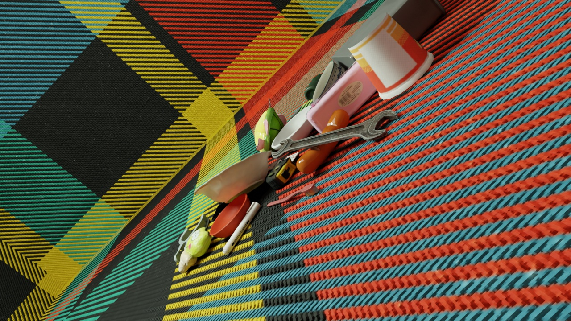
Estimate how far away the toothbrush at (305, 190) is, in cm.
79.2
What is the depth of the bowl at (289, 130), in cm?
104.5
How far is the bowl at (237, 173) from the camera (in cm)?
99.3
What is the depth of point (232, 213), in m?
0.911
